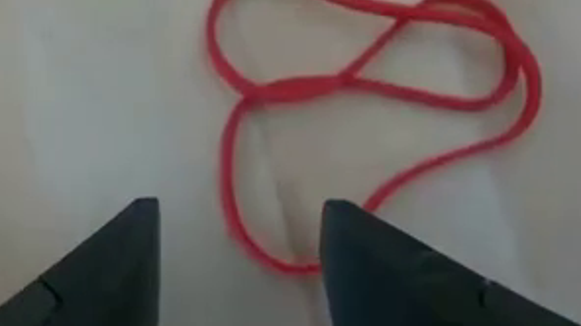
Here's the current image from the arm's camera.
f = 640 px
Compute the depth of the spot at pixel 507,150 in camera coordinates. It's about 5.6 in away.
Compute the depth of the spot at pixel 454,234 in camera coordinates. It's about 5.3 in away.
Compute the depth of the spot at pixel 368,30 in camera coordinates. It's about 5.4 in away.
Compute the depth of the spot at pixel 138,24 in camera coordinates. It's about 4.7 in away.
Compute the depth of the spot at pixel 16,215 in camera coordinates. It's about 4.2 in away.
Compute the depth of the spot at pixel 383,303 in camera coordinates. It's about 3.4 in away.
